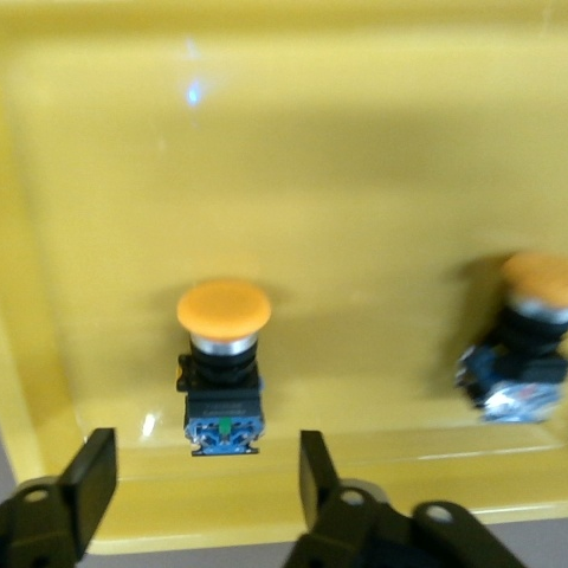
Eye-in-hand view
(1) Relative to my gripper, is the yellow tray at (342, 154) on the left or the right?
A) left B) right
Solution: B
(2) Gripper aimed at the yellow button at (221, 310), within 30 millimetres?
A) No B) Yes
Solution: A
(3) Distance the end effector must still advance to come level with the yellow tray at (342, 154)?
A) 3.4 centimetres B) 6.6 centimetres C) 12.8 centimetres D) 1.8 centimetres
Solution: A
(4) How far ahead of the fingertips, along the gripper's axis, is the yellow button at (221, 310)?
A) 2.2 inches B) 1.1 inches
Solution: B
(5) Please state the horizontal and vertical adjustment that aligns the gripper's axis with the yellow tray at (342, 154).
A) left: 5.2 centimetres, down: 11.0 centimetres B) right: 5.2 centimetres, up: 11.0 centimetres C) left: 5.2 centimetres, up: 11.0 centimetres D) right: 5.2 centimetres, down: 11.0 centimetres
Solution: B
